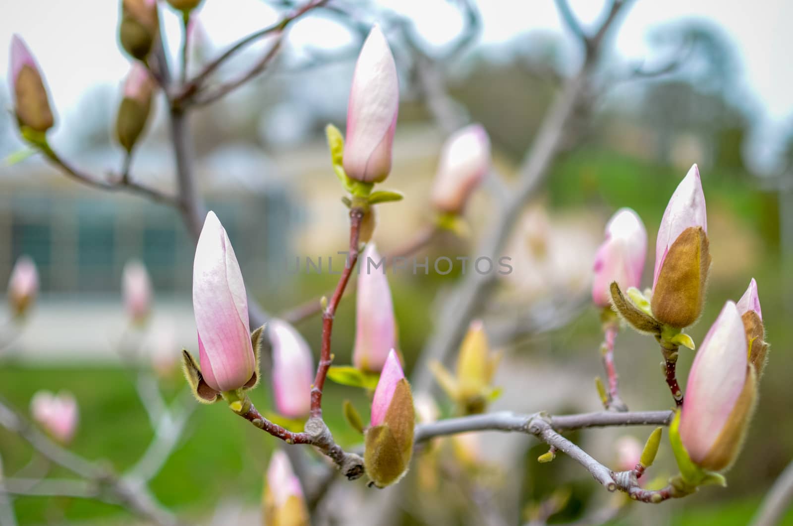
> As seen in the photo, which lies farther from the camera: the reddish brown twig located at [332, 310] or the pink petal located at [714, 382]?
reddish brown twig
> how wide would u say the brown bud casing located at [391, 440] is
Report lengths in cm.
2
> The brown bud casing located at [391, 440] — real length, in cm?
4
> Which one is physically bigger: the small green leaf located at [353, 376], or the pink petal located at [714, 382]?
pink petal
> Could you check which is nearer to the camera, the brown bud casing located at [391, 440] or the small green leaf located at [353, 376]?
brown bud casing
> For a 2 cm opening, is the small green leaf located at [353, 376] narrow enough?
Yes.
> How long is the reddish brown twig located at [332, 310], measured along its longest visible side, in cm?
8
